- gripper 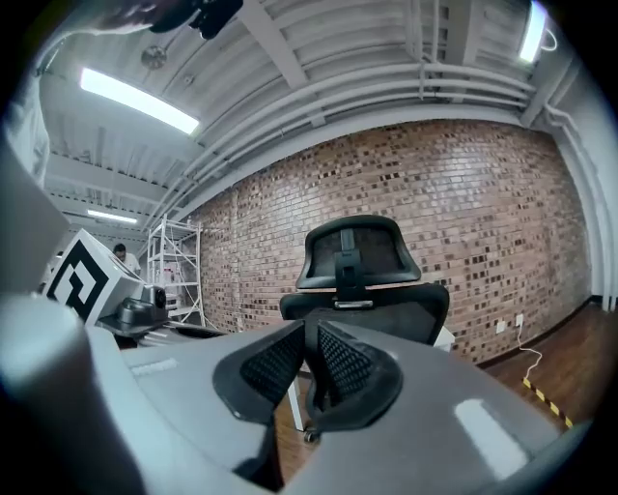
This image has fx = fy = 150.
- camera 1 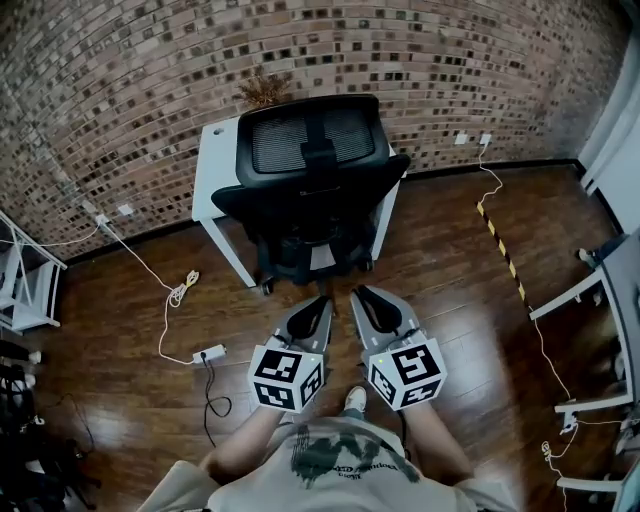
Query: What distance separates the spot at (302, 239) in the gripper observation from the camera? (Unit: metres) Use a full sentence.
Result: The range from the camera to the spot at (302, 239) in the gripper observation is 1.30 metres.
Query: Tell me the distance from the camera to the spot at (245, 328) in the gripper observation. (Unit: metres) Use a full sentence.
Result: The camera is separated from the spot at (245, 328) in the gripper observation by 1.49 metres.
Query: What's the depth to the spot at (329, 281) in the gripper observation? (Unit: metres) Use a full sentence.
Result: Along the camera's viewing axis, the spot at (329, 281) in the gripper observation is 0.38 metres out.
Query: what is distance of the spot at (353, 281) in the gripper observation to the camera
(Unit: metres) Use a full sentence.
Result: The spot at (353, 281) in the gripper observation lies at roughly 0.32 metres from the camera.
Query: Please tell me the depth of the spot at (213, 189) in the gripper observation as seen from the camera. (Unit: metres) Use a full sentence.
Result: The camera is separated from the spot at (213, 189) in the gripper observation by 2.01 metres.
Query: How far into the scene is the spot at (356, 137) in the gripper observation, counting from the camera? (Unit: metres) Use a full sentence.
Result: The camera's distance to the spot at (356, 137) in the gripper observation comes out to 1.19 metres.
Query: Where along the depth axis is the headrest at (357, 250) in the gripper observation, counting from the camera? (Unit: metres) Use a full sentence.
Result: Along the camera's viewing axis, the headrest at (357, 250) in the gripper observation is 0.32 metres out.
